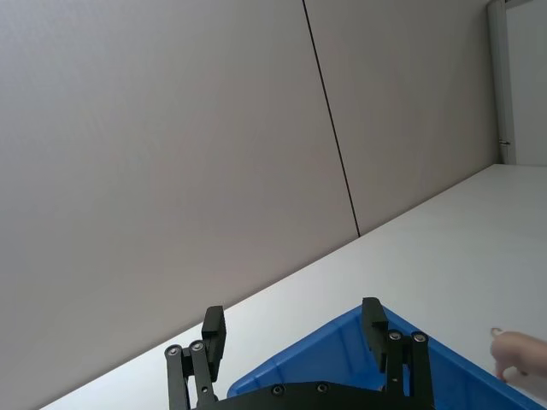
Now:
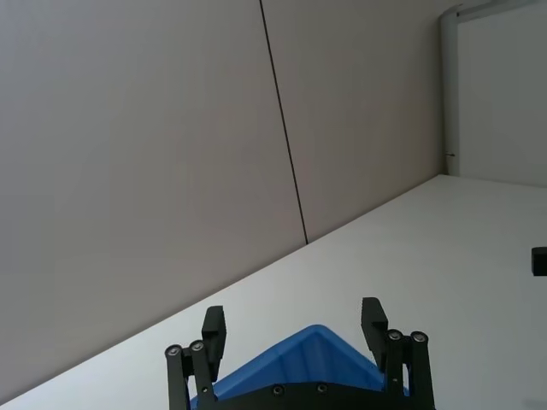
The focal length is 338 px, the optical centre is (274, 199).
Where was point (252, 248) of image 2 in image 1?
[308, 241]
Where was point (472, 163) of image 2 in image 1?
[530, 150]
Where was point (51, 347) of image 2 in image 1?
[143, 324]
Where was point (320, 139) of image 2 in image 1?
[368, 136]
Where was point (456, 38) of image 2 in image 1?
[506, 24]
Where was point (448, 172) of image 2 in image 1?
[503, 161]
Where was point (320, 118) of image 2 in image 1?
[367, 116]
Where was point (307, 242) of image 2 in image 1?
[359, 234]
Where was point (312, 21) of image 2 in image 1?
[355, 26]
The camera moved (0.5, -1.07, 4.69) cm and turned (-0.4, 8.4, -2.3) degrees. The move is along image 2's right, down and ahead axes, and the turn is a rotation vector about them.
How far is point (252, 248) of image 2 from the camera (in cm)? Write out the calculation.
Same point in image 1: (308, 241)
Lens distortion: small
Without the rotation = (308, 241) rotated by (0.4, -8.4, 2.3) degrees = (257, 239)
Disparity in y = 239 - 248 = -9 px, too small to triangulate
Estimated depth: about 54.4 cm
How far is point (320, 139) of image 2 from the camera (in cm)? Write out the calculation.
Same point in image 1: (368, 136)
Lens distortion: small
Without the rotation = (368, 136) rotated by (0.4, -8.4, 2.3) degrees = (319, 138)
Disparity in x = 319 - 320 = -1 px, too small to triangulate
Estimated depth: about 58.4 cm
